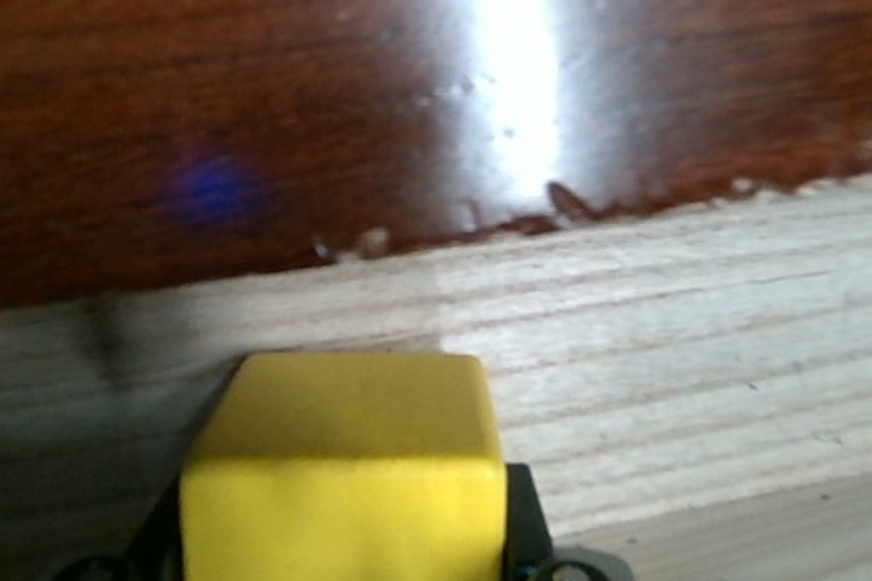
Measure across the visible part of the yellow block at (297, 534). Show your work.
Actual span ≈ 4.9 cm
Edges: (184, 534), (503, 534)
Span in pixels = 503 − 184 = 319 px
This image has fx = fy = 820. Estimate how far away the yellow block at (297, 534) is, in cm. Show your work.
Distance = focal length × actual span ÷ span in pixels = 820 × 4.9 ÷ 319 = 12.6 cm
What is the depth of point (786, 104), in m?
0.098
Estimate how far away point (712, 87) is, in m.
0.096
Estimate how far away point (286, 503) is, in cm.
12.6
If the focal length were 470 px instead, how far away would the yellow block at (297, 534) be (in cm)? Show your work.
Distance = focal length × actual span ÷ span in pixels = 470 × 4.9 ÷ 319 = 7.2 cm
